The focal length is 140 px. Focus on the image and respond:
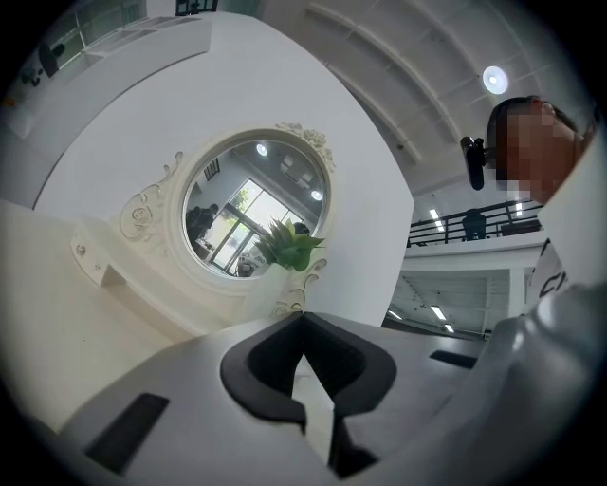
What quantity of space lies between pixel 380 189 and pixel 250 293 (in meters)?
0.811

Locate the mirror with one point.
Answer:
(255, 205)

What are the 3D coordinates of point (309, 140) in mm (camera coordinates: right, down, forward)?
(24, -419, 506)

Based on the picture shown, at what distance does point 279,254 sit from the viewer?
0.336 meters

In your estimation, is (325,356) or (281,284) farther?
(281,284)

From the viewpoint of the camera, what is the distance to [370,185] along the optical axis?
68.3cm

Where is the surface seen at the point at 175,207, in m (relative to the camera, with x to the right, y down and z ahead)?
(-0.368, -0.103, 0.325)

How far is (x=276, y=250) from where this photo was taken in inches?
13.28

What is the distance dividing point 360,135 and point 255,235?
0.854 m

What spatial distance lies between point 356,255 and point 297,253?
0.352 m

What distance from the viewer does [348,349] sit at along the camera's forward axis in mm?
63

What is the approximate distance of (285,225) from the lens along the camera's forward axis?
349mm

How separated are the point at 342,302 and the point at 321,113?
3.031ft

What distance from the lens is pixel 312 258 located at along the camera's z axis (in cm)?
46.6

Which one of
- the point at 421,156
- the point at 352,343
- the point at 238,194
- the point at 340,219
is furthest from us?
the point at 421,156

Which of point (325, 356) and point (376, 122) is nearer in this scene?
point (325, 356)

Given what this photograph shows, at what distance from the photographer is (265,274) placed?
340 millimetres

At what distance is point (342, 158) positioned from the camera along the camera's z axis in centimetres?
61.2
